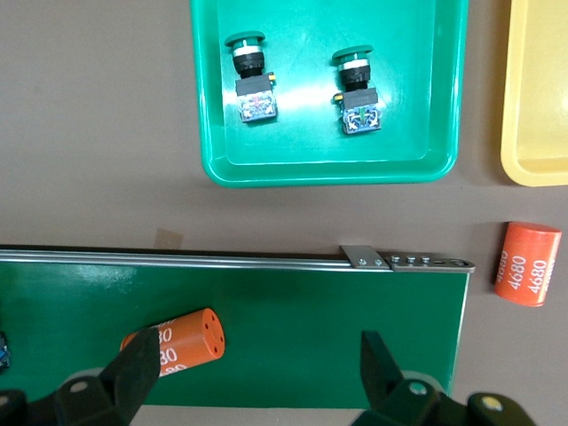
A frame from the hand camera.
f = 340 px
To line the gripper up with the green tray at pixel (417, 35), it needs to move fourteen centimetres to the right.
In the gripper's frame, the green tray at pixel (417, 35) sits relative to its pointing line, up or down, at twenty-one centimetres up.
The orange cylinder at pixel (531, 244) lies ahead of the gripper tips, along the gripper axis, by eighteen centimetres.
